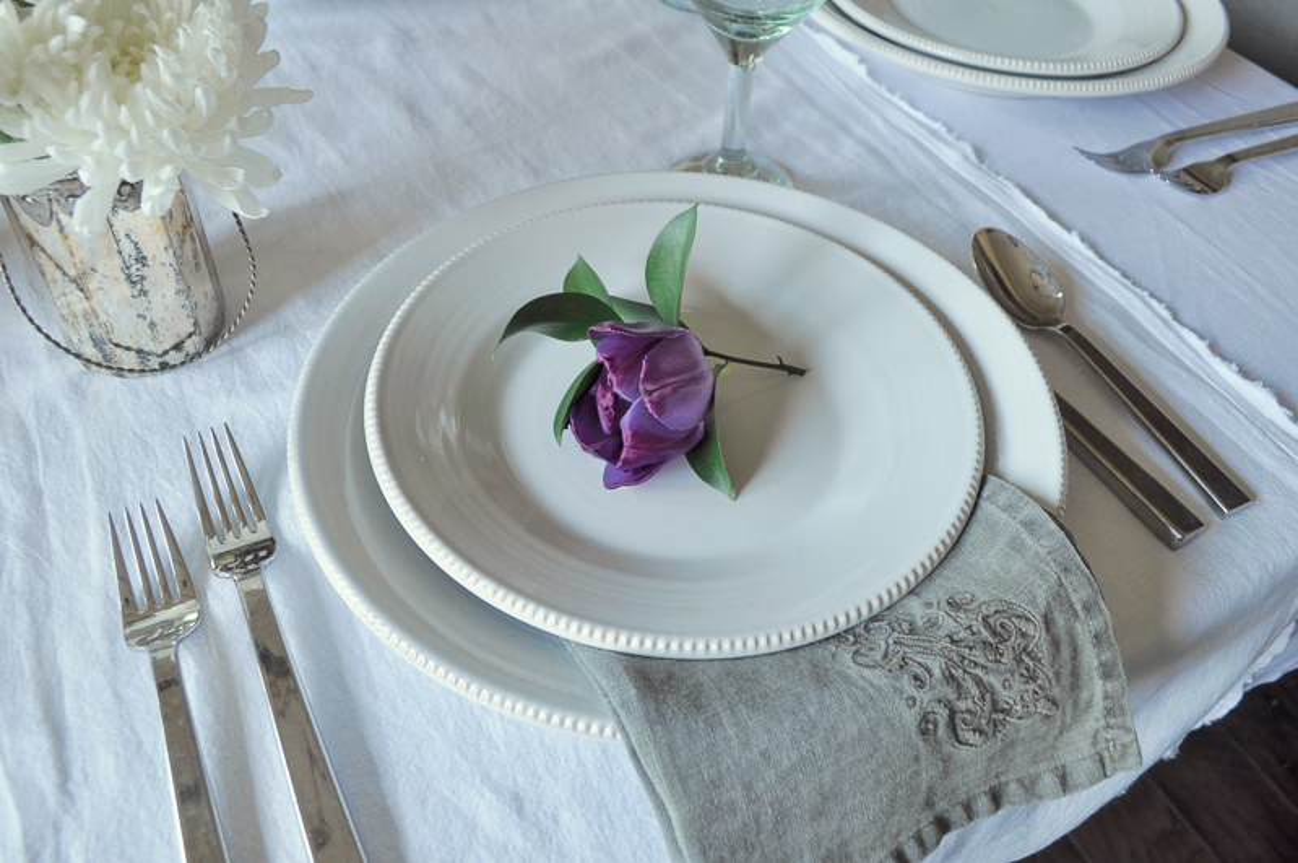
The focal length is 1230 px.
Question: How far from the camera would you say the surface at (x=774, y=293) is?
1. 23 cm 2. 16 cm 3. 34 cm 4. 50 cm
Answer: 4

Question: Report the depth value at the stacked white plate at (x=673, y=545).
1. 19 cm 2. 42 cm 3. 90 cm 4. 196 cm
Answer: 2

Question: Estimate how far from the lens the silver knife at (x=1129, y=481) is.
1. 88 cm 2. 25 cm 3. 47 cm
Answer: 3

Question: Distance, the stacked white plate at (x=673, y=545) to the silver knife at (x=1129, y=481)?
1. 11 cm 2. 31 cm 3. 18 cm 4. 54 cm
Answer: 3

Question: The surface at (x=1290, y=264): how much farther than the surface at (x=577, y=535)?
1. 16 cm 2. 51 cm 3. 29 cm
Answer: 1

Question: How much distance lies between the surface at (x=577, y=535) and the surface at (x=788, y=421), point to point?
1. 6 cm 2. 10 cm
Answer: 2

